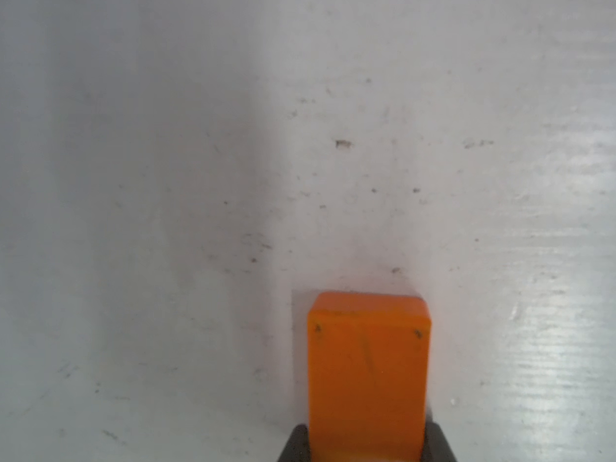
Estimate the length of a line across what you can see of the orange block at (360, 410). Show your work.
True size ≈ 2.6 cm
Opposite edges: (310, 410), (424, 410)
Size in the image = 424 - 310 = 114 px
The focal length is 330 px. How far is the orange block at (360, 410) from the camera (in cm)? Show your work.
Depth = focal length * true size / size in the image = 330 * 2.6 / 114 = 7.5 cm
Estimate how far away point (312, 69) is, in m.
0.071
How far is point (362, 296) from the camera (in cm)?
7.9
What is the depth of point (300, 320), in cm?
8.6
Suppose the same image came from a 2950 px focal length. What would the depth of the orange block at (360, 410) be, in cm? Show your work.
Depth = focal length * true size / size in the image = 2950 * 2.6 / 114 = 67.3 cm
